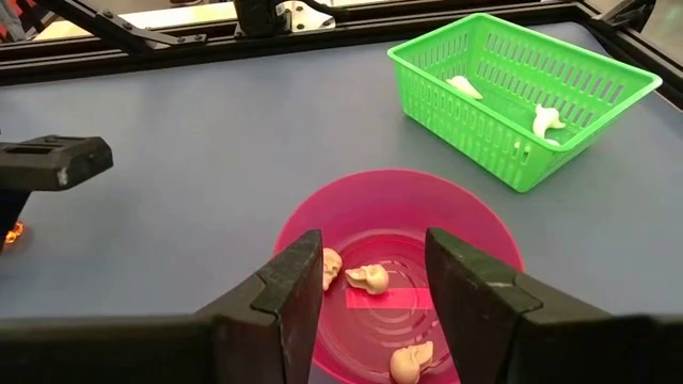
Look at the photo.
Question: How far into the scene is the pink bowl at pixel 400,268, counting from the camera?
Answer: About 20.8 centimetres

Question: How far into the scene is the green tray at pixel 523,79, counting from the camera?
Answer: About 29.5 centimetres

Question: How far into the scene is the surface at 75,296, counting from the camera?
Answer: About 21.7 centimetres

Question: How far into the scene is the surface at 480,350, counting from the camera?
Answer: About 7.2 centimetres

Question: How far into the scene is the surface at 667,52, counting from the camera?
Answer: About 32.0 centimetres

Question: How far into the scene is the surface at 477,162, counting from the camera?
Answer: About 26.1 centimetres

